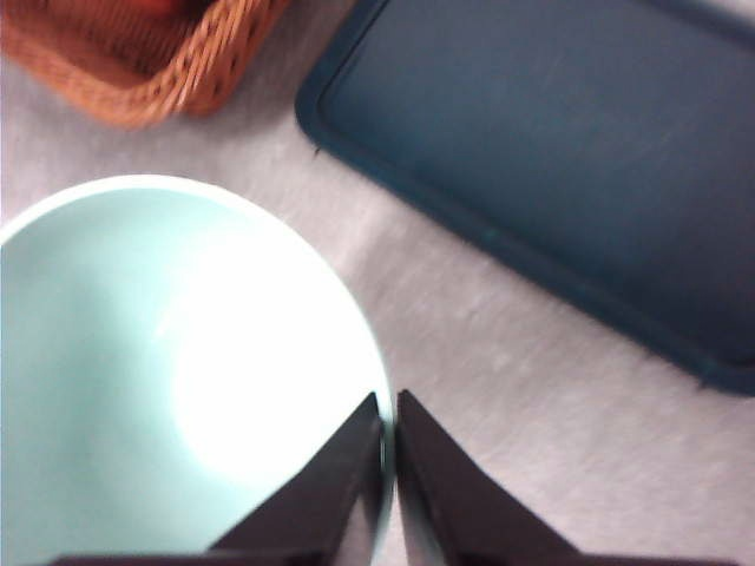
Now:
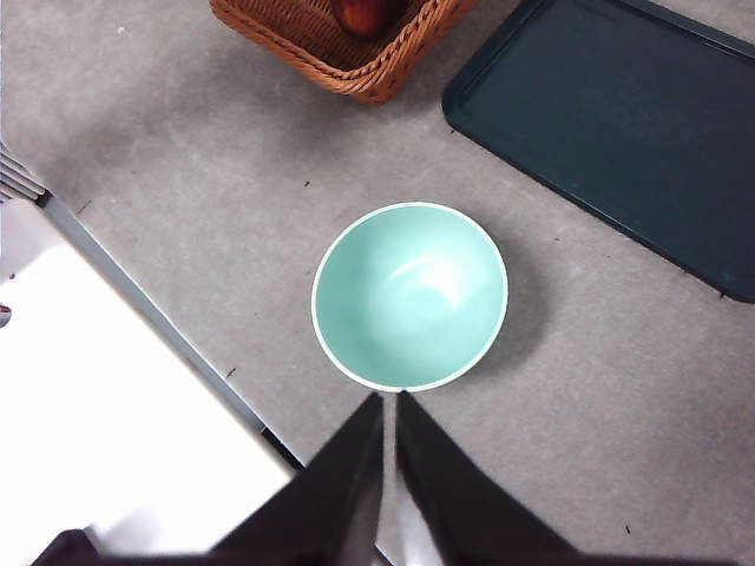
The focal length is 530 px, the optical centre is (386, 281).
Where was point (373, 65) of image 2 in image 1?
[166, 76]
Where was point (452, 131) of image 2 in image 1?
[316, 152]
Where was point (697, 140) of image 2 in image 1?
[656, 153]
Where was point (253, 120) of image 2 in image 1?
[30, 149]
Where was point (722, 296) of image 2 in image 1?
[703, 387]
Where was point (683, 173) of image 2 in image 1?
[639, 206]
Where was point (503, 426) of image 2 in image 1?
out of view
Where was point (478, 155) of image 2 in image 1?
[355, 188]
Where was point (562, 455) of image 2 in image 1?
out of view
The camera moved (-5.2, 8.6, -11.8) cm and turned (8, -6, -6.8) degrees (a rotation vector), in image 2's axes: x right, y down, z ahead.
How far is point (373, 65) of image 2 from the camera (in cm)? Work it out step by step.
Match in image 1: (166, 76)
Lens distortion: small
Without the rotation = (166, 76) rotated by (-8, 6, 6.8) degrees = (256, 143)
Disparity in x = 256 - 373 = -117 px
Pixels from centre = 256 - 386 = -130 px
Depth = (focal length · move right - pixels from centre · move ahead) / disparity = (530 · (-5.2) - (-130) · (-11.8)) / (-117) = (-2756 - 1534) / (-117) = -4290 / (-117) = 36.7 cm
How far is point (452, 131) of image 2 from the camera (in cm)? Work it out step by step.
Match in image 1: (316, 152)
Lens distortion: small
Without the rotation = (316, 152) rotated by (-8, 6, 6.8) degrees = (384, 225)
Disparity in y = 225 - 131 = 94 px
Pixels from centre = 225 - 281 = -56 px
Depth = (focal length · move down - pixels from centre · move ahead) / disparity = (530 · 8.6 - (-56) · (-11.8)) / 94 = (4558 - 660.8) / 94 = 3897.2 / 94 = 41.5 cm
